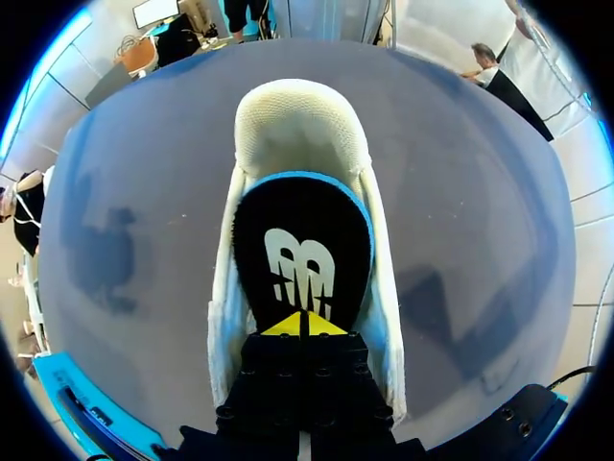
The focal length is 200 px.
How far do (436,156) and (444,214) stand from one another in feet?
0.219

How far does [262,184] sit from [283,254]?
3.0cm

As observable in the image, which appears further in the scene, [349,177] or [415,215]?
[415,215]

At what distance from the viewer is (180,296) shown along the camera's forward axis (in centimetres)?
16.0

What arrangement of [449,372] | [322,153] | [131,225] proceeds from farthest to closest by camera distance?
[131,225], [449,372], [322,153]

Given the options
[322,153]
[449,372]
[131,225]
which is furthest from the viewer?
[131,225]

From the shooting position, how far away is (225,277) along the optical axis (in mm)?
79

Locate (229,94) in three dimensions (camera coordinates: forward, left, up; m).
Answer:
(0.193, 0.093, 0.173)

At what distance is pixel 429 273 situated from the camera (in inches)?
6.23

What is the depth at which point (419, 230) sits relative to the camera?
164 millimetres

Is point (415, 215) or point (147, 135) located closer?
point (415, 215)

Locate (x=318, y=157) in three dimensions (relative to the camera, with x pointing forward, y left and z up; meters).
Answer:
(0.070, -0.005, 0.028)

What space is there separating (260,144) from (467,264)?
214 millimetres

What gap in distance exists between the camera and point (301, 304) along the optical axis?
0.096 m

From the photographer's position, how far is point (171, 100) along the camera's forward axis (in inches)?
7.83

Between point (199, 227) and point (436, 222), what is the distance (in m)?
0.223

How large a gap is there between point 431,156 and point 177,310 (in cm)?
30.4

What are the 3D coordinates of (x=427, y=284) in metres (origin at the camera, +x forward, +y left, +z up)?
(0.157, -0.111, -0.045)

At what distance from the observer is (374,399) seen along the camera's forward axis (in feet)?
0.154

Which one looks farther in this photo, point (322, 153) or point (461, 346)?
point (461, 346)

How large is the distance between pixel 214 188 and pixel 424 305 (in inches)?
8.78

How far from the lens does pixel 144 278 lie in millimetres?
163

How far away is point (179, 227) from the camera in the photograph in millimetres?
170
